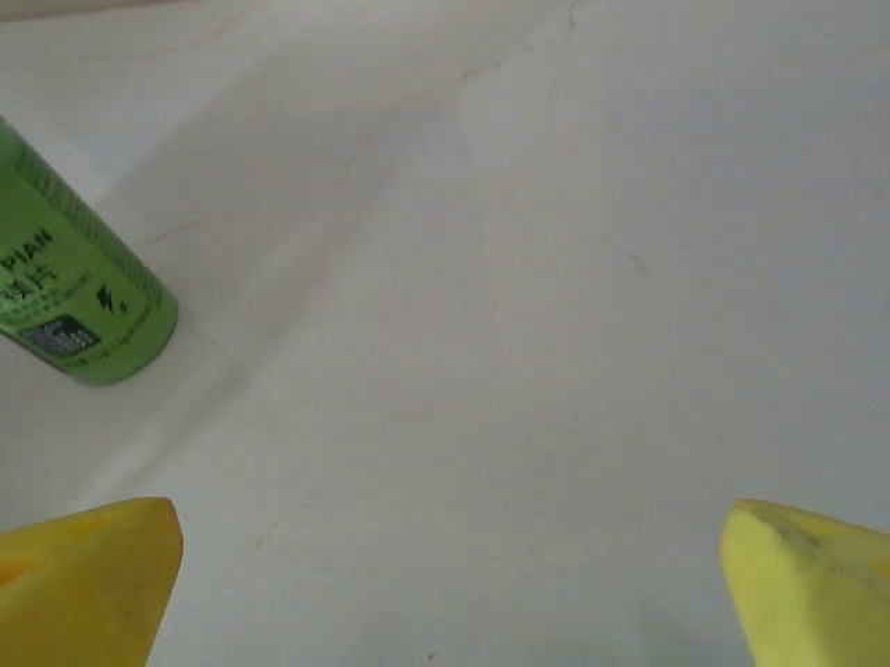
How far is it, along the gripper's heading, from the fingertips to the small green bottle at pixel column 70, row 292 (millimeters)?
About 91 mm.
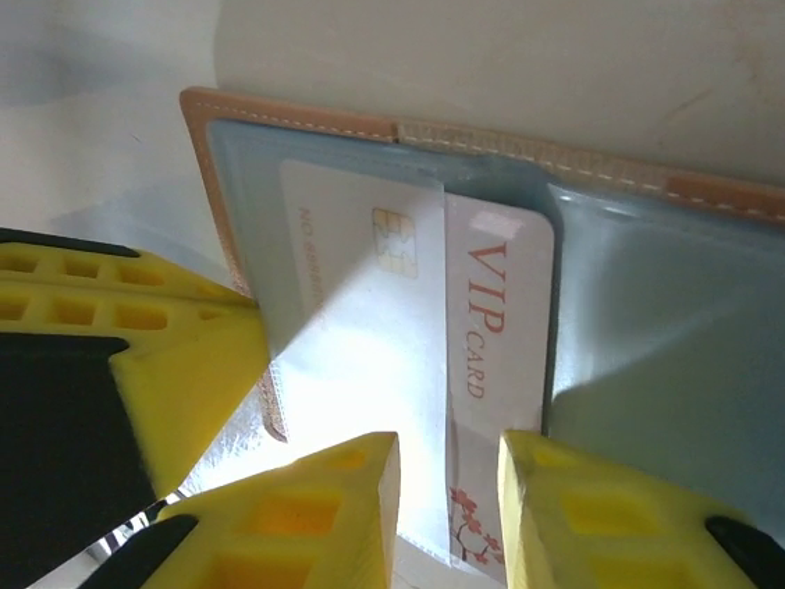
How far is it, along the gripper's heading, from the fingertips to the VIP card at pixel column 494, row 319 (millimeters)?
About 10 mm.
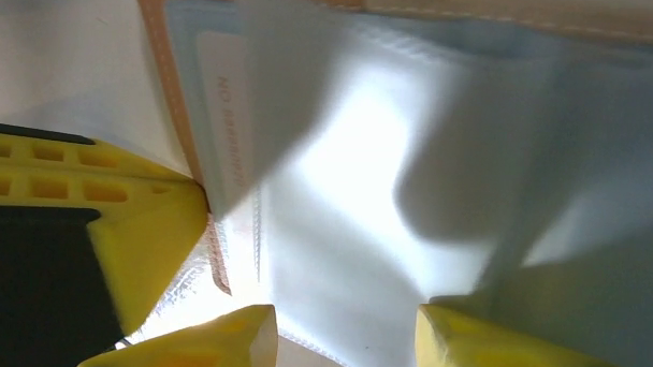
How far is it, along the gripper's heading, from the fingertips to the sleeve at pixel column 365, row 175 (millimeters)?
About 12 mm.
